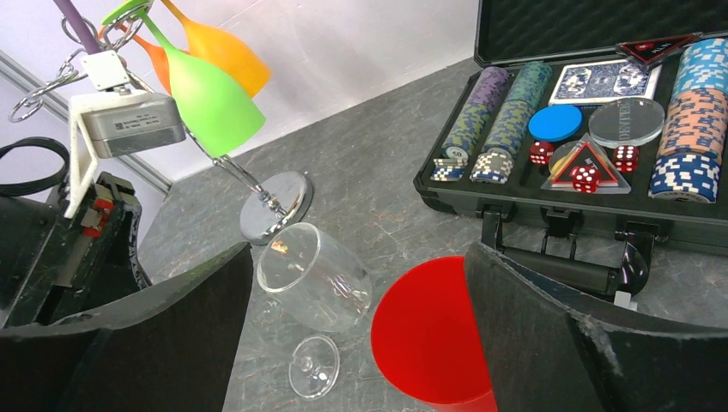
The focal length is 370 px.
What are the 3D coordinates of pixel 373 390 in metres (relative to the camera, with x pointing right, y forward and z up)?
(0.011, 0.366, -0.182)

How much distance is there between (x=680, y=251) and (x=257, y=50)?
2.272 feet

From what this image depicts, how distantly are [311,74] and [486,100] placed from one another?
0.395 metres

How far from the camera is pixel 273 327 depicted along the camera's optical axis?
1.588 ft

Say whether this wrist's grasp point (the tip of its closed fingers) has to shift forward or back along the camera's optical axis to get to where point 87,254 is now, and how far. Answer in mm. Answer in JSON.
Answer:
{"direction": "forward", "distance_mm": 38}

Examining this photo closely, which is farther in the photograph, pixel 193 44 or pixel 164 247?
pixel 164 247

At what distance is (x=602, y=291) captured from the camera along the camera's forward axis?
0.300 m

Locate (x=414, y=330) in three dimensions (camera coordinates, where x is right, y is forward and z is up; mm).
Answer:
(30, 217, -72)

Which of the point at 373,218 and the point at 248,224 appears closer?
the point at 373,218

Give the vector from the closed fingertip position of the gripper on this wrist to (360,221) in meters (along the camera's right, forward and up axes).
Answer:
(-0.001, 0.372, -0.004)

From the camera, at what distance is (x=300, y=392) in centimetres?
40.6

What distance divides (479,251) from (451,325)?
3.96 inches

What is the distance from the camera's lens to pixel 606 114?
35.3 centimetres

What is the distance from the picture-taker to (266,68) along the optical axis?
0.521 metres

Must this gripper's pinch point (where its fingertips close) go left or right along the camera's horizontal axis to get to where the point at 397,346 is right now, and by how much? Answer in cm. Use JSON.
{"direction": "right", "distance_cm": 2.1}

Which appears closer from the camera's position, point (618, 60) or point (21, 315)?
point (21, 315)

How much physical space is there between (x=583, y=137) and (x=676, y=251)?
124mm

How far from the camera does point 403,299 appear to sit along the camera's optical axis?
0.737 ft

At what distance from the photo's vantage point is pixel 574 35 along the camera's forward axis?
0.434 meters

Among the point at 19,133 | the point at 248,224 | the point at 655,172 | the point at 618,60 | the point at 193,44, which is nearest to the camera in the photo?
the point at 655,172

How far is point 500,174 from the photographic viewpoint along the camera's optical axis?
1.223 feet

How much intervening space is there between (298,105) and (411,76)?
24.7cm

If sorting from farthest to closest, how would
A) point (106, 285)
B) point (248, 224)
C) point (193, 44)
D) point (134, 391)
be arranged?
point (248, 224) → point (193, 44) → point (106, 285) → point (134, 391)

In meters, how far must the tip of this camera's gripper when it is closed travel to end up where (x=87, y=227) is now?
0.140

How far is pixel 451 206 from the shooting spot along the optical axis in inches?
16.85

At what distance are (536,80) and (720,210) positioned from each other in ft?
0.746

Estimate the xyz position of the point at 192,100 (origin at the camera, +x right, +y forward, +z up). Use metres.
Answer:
(-0.184, 0.400, 0.115)
